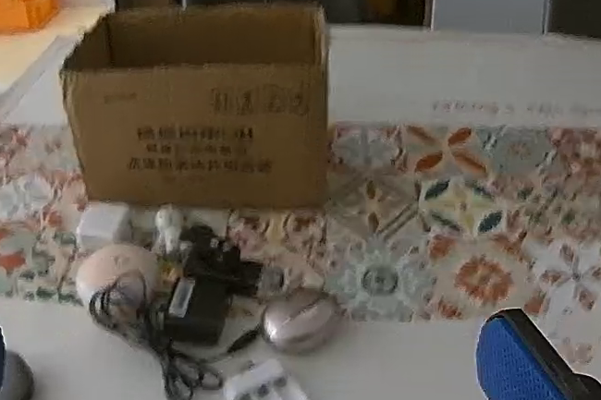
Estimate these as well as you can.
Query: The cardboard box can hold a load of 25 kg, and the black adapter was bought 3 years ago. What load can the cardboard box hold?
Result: The cardboard box can hold 25 kg.
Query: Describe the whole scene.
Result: An open cardboard box with dark printing on its front stands on a white surface with a colourful patterned strip across it. In front of the box is a group of small items, including a black power adapter with a tangled cable, a silver oval object, a pale rounded object and some white pieces. Blue-padded gripper parts show at the lower edges of the view.
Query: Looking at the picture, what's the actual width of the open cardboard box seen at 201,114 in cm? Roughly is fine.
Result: 23 cm
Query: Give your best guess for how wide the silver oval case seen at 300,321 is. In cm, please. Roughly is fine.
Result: 6 cm
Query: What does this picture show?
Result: It shows an open cardboard box on a patterned tabletop with a cluster of small electronic-looking items and a black cable in front of it.
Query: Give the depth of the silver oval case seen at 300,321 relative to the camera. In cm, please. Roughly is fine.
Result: 39 cm
